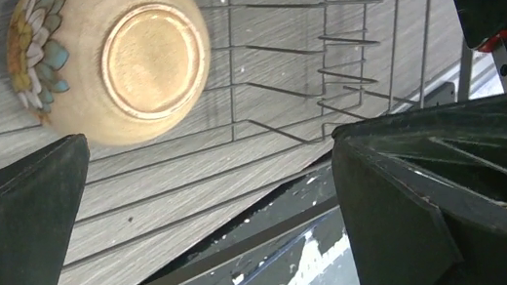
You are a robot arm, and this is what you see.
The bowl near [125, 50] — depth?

20.0 centimetres

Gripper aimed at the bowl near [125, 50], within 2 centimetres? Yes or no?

no

